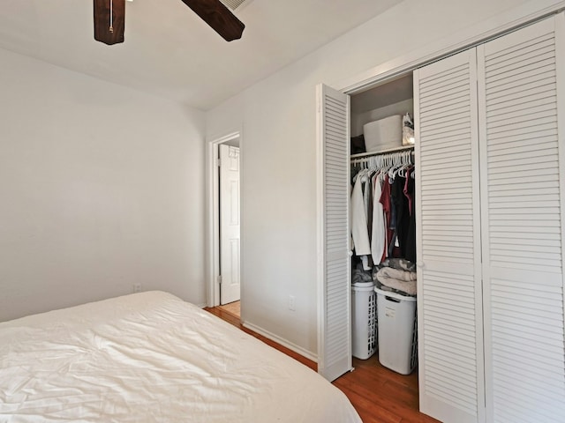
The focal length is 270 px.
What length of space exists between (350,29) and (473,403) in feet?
8.16

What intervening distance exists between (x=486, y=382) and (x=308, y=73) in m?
2.40

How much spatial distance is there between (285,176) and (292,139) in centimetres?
34

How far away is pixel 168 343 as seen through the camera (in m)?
1.18

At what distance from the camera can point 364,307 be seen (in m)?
2.23

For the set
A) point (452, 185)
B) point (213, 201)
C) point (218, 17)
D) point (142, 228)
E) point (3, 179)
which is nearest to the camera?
point (218, 17)

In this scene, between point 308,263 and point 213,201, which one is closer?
point 308,263

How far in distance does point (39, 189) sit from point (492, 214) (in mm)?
3290

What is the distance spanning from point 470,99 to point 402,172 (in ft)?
2.27

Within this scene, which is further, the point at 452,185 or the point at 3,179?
the point at 3,179

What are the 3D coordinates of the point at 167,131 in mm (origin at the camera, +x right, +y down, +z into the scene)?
(-1333, -925, 3082)

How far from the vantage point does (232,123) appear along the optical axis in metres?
3.05

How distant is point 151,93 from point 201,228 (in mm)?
1630

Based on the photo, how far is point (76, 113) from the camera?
2.46m

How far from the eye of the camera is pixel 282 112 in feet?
8.14

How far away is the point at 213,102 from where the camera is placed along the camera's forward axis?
318 centimetres

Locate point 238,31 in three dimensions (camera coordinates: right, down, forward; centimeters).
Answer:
(-23, -93, 137)

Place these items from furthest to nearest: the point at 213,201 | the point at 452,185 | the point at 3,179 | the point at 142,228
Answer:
the point at 213,201, the point at 142,228, the point at 3,179, the point at 452,185

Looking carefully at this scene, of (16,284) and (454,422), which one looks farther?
(16,284)

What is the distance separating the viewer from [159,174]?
300 centimetres

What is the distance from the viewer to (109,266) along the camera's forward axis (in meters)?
2.63

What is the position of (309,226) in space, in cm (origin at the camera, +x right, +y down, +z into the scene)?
(23, 12, 226)

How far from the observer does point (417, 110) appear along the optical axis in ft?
5.36
